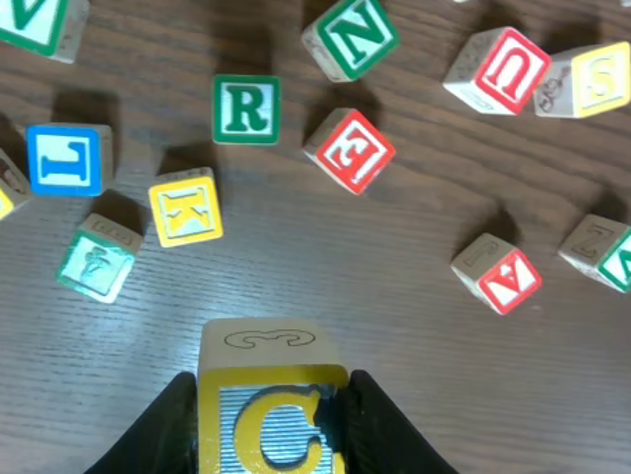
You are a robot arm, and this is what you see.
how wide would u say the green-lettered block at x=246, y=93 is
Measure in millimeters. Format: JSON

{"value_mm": 30}

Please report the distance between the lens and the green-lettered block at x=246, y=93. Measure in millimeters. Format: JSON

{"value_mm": 199}

